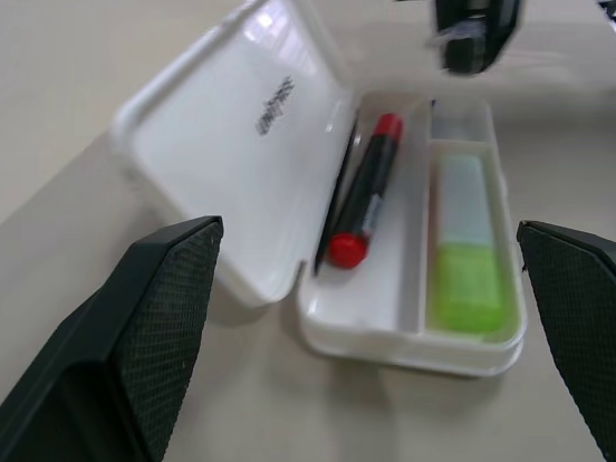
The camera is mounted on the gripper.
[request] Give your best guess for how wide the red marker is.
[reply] 1.7 cm
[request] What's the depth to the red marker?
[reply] 20.1 cm
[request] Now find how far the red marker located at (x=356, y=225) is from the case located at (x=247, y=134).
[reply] 6.3 cm
